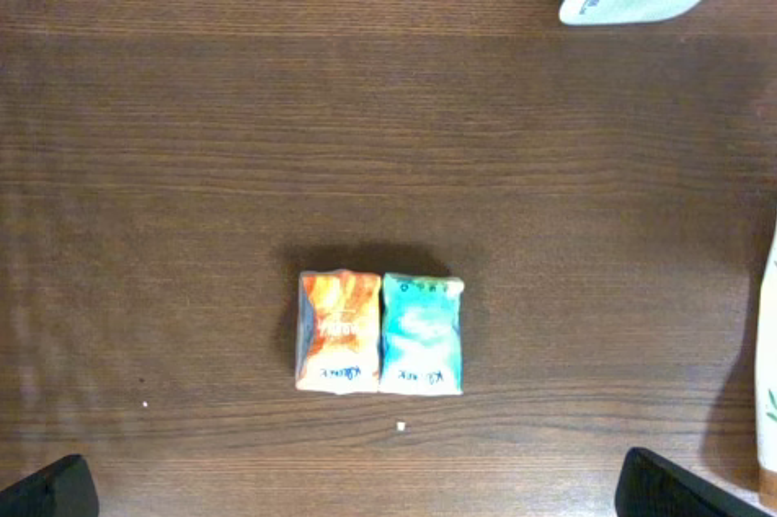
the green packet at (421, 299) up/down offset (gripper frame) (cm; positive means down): 7
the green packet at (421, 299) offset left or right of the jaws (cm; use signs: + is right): 4
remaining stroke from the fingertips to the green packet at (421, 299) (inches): 9
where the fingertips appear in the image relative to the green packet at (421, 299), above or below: below
